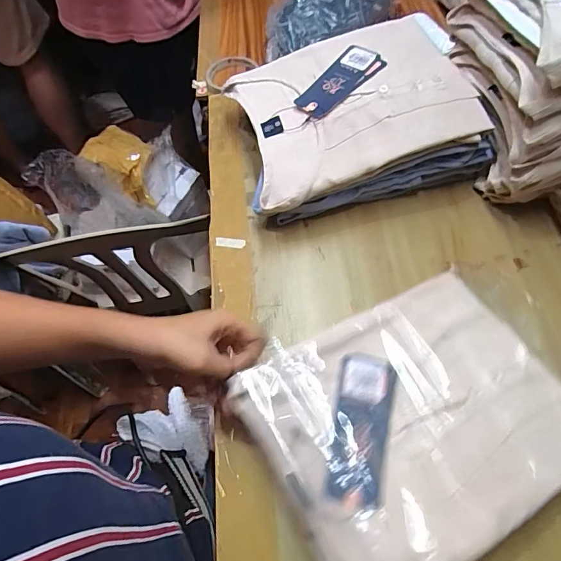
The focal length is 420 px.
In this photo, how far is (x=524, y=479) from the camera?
33.1 centimetres

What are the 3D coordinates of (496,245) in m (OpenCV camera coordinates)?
(0.252, -0.041, 0.486)

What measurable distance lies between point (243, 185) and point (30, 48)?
112.5 centimetres

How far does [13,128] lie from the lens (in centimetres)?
161.3

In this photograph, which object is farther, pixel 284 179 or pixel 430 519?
pixel 284 179

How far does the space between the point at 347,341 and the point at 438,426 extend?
0.339 ft

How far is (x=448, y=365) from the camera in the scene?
15.08 inches

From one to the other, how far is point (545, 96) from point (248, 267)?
0.337 meters

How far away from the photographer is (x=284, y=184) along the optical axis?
0.460 meters

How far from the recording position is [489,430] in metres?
0.353

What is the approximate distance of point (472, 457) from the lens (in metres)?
0.338

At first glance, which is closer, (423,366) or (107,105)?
(423,366)

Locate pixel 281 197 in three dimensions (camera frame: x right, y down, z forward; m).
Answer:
(0.001, -0.090, 0.458)

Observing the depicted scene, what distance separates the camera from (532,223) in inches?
19.64

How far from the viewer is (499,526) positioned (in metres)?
0.307

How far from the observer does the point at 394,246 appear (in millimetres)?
479

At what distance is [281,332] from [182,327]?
0.133 metres

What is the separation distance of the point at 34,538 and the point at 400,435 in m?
0.267

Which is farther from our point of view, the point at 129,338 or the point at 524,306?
the point at 524,306

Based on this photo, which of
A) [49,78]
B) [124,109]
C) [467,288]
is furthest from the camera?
[124,109]

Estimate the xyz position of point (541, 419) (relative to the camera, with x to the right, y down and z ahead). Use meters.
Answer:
(0.227, 0.121, 0.358)

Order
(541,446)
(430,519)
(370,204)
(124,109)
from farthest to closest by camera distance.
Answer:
(124,109)
(370,204)
(541,446)
(430,519)

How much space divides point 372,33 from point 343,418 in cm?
48.0
